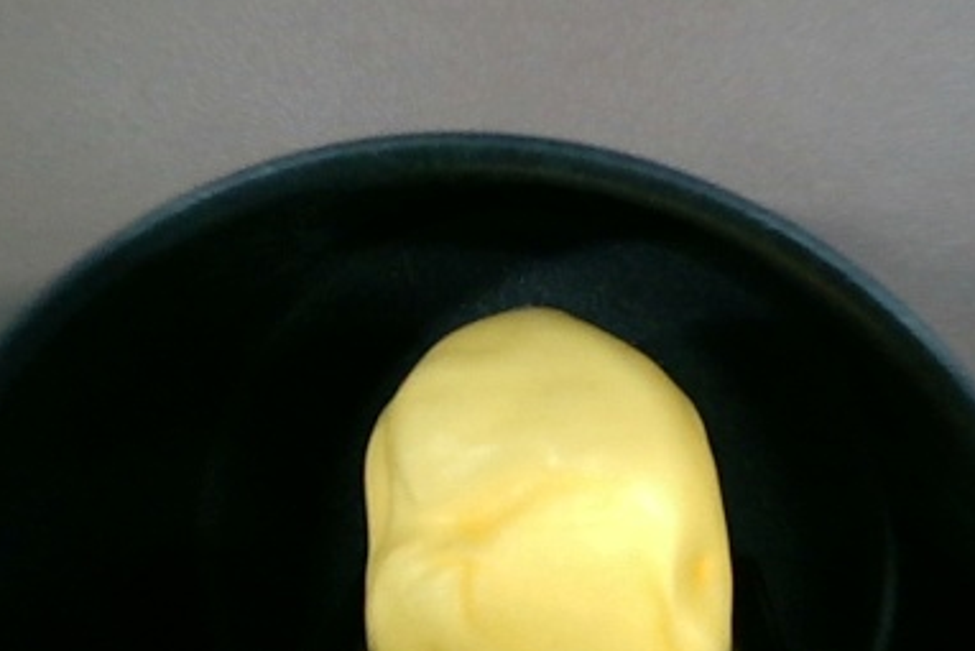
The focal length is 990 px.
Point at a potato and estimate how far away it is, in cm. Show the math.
Location: (544, 570)
Opposite edges: (366, 580), (731, 580)
Size in the image = 731 - 366 = 365 px
True size ≈ 4.6 cm
Distance from the camera = focal length * true size / size in the image = 990 * 4.6 / 365 = 12.5 cm
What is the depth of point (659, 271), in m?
0.21
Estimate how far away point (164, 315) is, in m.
0.17
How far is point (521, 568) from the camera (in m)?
0.12
